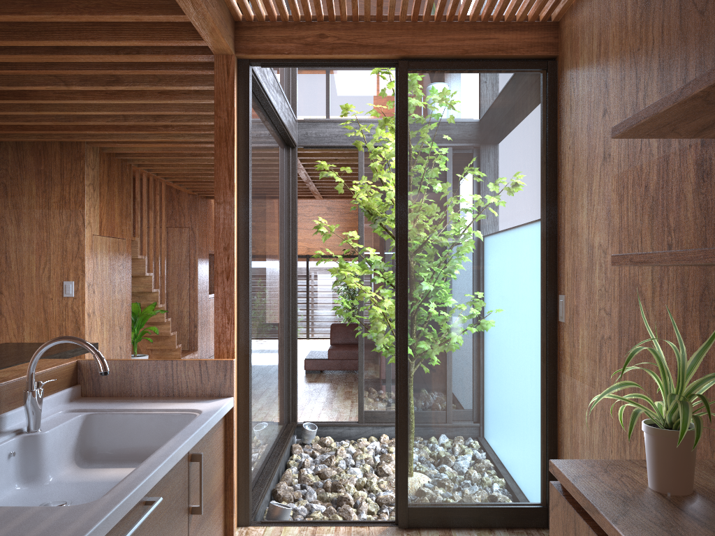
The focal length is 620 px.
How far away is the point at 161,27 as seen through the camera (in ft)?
9.18

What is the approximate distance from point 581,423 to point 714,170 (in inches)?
53.9

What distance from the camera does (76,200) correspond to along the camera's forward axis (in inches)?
199

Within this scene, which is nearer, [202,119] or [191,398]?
[191,398]

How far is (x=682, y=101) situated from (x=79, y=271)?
4851 mm

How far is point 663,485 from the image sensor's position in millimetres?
1340

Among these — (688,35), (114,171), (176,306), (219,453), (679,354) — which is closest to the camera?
(679,354)

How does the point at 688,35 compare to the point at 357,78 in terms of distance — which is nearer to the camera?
the point at 688,35

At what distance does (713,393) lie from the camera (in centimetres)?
164

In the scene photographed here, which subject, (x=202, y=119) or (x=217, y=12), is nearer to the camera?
(x=217, y=12)

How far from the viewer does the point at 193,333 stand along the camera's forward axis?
840 cm

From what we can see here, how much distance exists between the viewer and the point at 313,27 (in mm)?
2977

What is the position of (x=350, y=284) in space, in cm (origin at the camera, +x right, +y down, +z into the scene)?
(-10, 7, 359)

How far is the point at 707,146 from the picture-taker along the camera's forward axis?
167cm

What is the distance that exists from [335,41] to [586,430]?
6.92 feet

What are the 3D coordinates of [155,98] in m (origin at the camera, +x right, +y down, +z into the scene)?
(-1.29, -1.05, 3.77)

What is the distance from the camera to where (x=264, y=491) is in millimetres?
3502

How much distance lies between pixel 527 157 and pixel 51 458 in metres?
2.36

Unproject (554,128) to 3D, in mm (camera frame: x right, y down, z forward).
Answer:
(905, -691, 2994)

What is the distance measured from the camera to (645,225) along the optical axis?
6.72 ft

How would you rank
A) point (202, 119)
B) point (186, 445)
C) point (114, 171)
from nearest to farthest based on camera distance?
point (186, 445) < point (202, 119) < point (114, 171)

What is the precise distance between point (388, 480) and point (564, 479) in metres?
2.75

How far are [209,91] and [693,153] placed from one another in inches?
113
